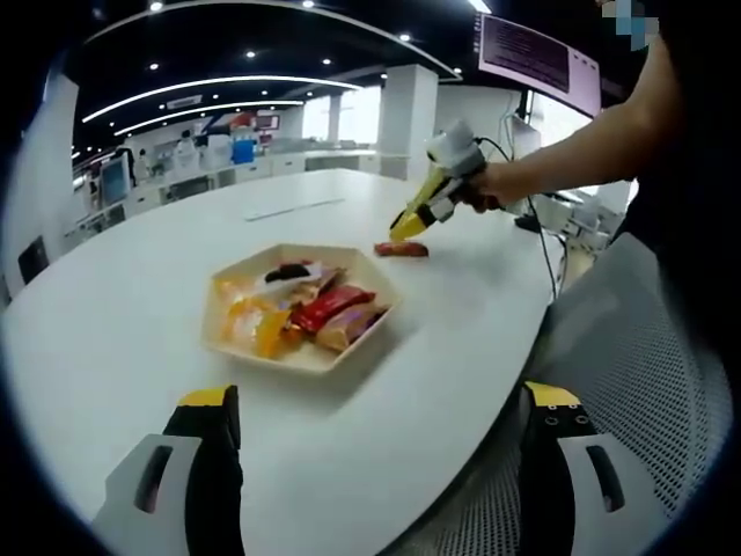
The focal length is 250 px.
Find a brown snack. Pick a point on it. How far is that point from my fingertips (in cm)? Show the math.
Where the fingertips would meet: at (374, 377), depth ≈ 12.4 cm
Brown snack: at (345, 327), depth ≈ 20.6 cm
Ahead = object depth - fingertip depth = 20.6 - 12.4 = 8.2 cm
Right of the fingertips ≈ -2.6 cm
Down from the fingertips ≈ -1.3 cm
Straight-line distance = √(ahead² + right² + down²) = √(8.2² + (-2.6)² + (-1.3)²) = 8.7 cm
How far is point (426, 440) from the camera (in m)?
0.15
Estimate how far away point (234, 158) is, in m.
1.92
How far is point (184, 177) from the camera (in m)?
1.57
